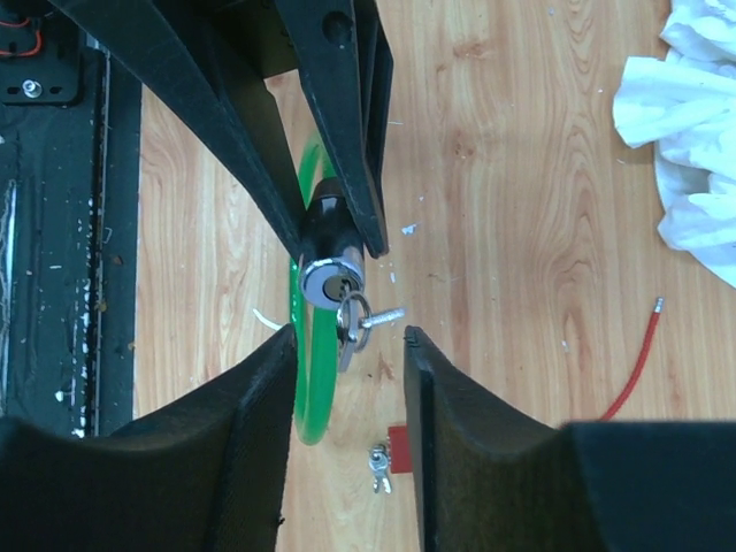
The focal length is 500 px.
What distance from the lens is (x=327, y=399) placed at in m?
0.217

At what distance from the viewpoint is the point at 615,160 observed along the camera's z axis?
1.371ft

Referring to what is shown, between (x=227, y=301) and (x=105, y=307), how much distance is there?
0.106m

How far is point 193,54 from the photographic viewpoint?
0.131m

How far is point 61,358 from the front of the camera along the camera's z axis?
40.2 centimetres

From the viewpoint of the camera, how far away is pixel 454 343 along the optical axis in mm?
404

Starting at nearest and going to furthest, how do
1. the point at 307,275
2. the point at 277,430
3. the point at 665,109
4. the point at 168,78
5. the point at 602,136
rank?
1. the point at 277,430
2. the point at 168,78
3. the point at 307,275
4. the point at 665,109
5. the point at 602,136

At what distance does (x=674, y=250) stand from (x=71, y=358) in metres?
0.507

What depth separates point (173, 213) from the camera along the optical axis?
16.24 inches

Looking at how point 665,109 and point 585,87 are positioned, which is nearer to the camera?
point 665,109

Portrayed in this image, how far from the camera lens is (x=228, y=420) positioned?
7.9 centimetres

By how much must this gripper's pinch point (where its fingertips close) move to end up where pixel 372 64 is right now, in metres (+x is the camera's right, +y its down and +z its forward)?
(0.006, -0.090, 0.017)

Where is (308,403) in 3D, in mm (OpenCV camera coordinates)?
(-26, 56, 218)

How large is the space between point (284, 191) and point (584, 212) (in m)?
0.324

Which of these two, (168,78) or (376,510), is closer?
(168,78)

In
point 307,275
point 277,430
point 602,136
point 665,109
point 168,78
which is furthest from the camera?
point 602,136

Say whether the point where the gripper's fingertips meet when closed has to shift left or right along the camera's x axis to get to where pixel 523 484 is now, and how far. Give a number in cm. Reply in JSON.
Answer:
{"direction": "right", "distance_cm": 1.8}

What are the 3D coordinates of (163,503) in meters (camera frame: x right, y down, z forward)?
(-0.022, 0.025, 0.054)

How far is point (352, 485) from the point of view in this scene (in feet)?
1.292

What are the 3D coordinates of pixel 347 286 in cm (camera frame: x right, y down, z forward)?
(-0.6, 0.3, 15.6)

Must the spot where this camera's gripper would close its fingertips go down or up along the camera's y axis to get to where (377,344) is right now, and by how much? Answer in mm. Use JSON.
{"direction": "down", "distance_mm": 37}

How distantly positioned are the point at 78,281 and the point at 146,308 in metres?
0.062

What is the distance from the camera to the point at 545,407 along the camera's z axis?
400mm

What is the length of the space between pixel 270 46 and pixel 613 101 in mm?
359

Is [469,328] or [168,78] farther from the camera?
[469,328]

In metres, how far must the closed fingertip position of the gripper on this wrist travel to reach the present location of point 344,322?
0.007

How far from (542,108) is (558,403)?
0.814ft
